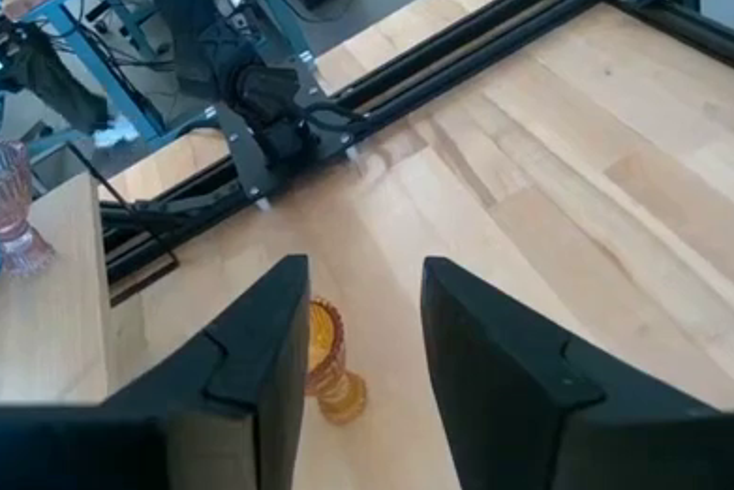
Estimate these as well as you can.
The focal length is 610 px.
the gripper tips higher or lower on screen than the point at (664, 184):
lower
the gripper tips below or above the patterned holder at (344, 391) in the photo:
above
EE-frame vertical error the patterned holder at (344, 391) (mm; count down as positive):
237
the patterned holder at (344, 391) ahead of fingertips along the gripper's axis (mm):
256
